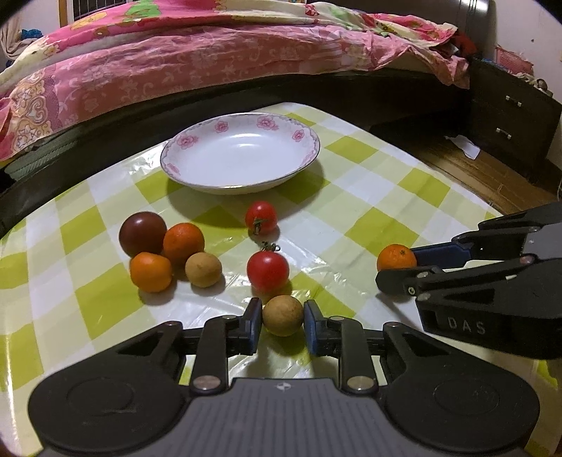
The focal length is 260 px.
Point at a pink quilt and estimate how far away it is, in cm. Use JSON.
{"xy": [210, 59], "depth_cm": 31.2}
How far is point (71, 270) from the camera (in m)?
0.186
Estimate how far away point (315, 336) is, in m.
0.105
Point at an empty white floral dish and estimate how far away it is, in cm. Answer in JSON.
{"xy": [242, 158], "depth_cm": 29.8}
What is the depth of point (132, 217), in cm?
18.4
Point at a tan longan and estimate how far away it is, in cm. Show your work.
Location: (283, 315)
Edge pixels: (282, 294), (282, 336)
Size in the image = 336 − 294 = 42 px
Physical size ≈ 2.4 cm
Distance = focal length × physical size ÷ size in the image = 260 × 2.4 ÷ 42 = 14.9 cm
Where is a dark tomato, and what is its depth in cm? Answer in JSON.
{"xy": [142, 233], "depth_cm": 17.9}
